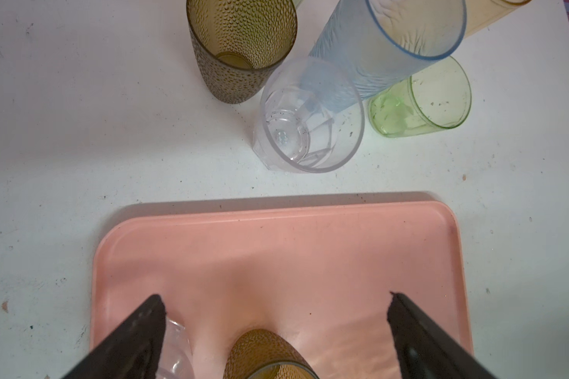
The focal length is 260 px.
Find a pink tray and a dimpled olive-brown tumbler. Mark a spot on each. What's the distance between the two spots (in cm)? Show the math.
Pink tray: pixel (299, 272), depth ≈ 26.2 cm
Dimpled olive-brown tumbler: pixel (242, 22), depth ≈ 23.3 cm
Difference in the image plane ≈ 22.8 cm
Depth difference = 26.2 - 23.3 = 2.9 cm
Distance = √(difference in the image plane² + depth difference²) = √(22.8² + 2.9²) = 23.0 cm
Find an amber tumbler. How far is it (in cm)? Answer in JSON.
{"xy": [255, 356], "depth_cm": 18.3}
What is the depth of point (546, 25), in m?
0.433
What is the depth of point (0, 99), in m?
0.216
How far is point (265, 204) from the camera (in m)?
0.264
